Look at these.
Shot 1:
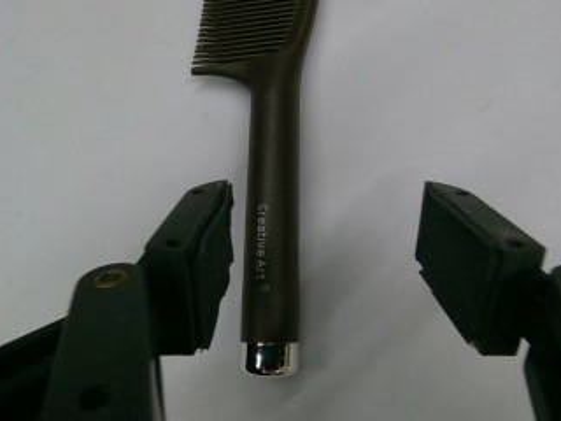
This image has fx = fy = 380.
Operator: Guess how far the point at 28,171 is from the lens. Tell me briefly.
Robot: About 6 inches from the camera.
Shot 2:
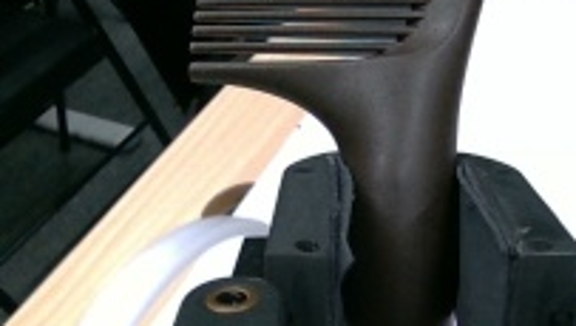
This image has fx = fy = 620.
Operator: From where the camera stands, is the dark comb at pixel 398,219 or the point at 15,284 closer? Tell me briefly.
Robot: The dark comb at pixel 398,219 is in front.
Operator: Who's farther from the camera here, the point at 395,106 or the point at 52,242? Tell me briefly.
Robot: That would be the point at 52,242.
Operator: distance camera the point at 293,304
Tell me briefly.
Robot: The point at 293,304 sits about 3 inches away.
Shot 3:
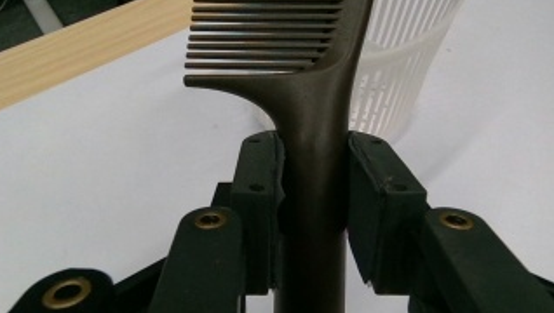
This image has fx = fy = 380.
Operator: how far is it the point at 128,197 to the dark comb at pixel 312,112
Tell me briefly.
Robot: approx 7 inches
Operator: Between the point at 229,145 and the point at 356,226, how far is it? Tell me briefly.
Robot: Just about 7 inches.
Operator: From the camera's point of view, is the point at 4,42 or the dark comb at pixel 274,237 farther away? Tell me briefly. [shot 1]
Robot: The point at 4,42, by depth.
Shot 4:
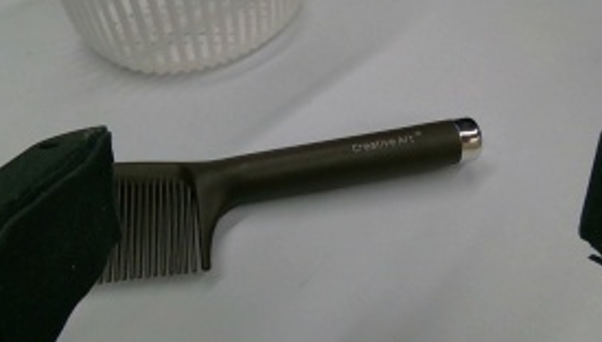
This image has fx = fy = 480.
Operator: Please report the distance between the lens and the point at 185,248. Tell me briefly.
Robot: Its depth is about 7 inches.
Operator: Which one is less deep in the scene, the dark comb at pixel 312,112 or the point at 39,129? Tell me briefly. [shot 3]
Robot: The closer one is the dark comb at pixel 312,112.
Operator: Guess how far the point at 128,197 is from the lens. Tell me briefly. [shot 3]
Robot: The depth is 9 inches.
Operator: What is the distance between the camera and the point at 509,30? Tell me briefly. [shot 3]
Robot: I'd estimate 13 inches.
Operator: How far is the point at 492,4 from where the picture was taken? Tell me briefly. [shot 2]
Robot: Roughly 17 inches from the viewpoint.
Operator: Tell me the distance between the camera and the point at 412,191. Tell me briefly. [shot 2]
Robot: Somewhere near 4 inches.
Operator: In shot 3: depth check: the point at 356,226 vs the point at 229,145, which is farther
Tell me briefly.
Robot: That's the point at 229,145.
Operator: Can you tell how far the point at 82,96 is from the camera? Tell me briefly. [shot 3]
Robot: I'd estimate 11 inches.
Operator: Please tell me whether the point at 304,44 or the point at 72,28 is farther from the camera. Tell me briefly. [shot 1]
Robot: The point at 72,28 is the farther one.
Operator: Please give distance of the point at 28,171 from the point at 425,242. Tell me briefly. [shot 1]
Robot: About 6 inches, straight-line.
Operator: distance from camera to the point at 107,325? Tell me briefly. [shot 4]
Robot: It's about 6 inches away.
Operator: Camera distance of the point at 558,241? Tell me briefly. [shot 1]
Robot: Its depth is about 5 inches.
